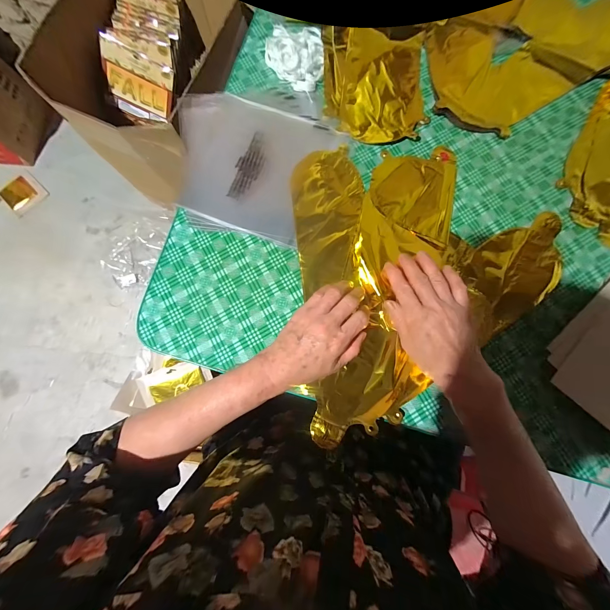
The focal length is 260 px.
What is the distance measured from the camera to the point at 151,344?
34.8 cm

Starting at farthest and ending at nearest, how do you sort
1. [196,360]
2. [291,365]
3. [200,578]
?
[196,360] > [291,365] > [200,578]

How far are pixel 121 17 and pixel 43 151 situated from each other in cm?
80.4

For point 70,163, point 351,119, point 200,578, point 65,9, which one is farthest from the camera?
point 70,163

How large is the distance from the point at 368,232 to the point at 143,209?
1.132 meters

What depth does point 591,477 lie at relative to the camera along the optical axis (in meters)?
0.311

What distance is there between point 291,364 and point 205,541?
0.165 meters

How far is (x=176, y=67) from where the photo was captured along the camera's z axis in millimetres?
752

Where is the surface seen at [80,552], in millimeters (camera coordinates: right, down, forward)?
(-163, 181, 187)

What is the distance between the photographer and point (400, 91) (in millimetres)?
407

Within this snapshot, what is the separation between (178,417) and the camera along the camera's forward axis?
28.6 cm

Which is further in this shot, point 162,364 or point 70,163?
point 70,163

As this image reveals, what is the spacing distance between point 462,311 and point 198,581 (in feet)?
1.124

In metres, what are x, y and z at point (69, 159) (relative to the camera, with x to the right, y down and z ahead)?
(-1.004, -0.619, 1.094)

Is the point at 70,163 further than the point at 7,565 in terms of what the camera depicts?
Yes

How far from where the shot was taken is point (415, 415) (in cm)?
33.3

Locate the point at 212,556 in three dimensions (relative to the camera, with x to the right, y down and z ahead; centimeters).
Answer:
(-6.6, 18.0, 18.4)

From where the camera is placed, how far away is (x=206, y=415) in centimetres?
28.9

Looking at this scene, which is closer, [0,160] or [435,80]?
[435,80]

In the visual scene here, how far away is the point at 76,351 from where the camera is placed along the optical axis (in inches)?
40.25

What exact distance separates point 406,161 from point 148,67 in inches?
32.98

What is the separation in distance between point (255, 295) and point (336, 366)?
0.148 meters

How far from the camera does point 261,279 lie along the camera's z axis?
1.194 ft
